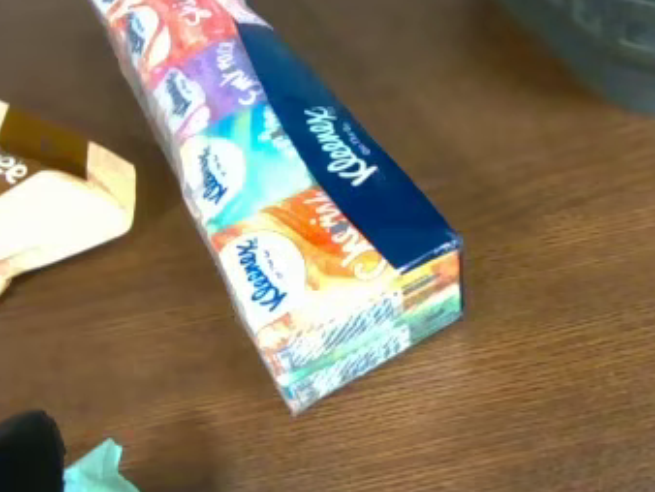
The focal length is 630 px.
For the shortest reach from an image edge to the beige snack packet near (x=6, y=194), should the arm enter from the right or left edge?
left

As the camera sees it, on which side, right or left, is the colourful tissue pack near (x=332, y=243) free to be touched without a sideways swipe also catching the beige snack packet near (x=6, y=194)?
right

